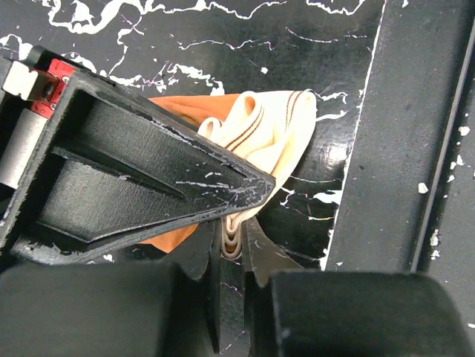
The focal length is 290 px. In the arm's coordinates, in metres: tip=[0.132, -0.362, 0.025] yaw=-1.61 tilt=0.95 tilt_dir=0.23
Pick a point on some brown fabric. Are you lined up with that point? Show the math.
Brown fabric: at (194, 109)
Going straight down, the gripper lands at: (234, 218)
Error right in the picture ≈ -0.024 m
Error up in the picture ≈ 0.058 m
Picture right, in the arm's axes = (cos(yaw), sin(yaw)) = (cos(-1.61), sin(-1.61)) = (-0.039, -0.999)
Picture up, in the arm's axes = (-sin(yaw), cos(yaw)) = (0.999, -0.039)
Move = error right × picture right + error up × picture up = -0.024 × (-0.039, -0.999) + 0.058 × (0.999, -0.039) = (0.059, 0.022) m
New position = tip + move = (0.132, -0.362) + (0.059, 0.022) = (0.191, -0.340) m
Length of the move = √(0.059² + 0.022²) = 0.063 m
Lined up (within 0.02 m)? 0.063 ≥ 0.02, so no
